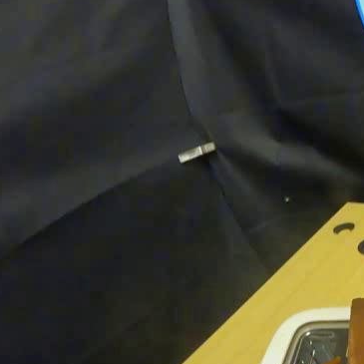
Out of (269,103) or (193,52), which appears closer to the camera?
(269,103)

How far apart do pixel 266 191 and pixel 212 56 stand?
432mm

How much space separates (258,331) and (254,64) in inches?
24.95

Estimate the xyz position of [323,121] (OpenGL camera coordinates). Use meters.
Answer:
(0.285, 0.150, -0.636)

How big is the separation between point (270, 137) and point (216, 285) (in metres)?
0.471

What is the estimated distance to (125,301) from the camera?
785 millimetres

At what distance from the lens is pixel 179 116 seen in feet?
2.822

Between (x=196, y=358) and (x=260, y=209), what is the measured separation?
51.7cm

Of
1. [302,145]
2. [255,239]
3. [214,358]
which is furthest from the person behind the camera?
[255,239]

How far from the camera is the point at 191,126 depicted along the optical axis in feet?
2.851

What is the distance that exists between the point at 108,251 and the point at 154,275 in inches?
5.57

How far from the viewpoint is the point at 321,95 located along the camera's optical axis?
0.611 m

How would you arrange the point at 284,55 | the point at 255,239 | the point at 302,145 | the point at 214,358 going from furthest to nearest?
1. the point at 255,239
2. the point at 302,145
3. the point at 284,55
4. the point at 214,358

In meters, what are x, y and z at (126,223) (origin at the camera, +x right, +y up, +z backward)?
(-0.141, -0.104, -0.805)

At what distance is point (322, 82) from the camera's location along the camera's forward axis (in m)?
0.597

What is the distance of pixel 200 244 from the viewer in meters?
0.863

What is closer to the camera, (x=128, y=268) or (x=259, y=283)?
(x=128, y=268)

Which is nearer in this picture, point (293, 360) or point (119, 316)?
point (293, 360)

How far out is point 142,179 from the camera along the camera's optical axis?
2.701 ft

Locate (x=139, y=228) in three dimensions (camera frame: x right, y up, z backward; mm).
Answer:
(-112, -120, -813)

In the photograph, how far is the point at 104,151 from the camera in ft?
2.611

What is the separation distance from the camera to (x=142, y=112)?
828 millimetres

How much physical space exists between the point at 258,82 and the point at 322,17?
0.237 m
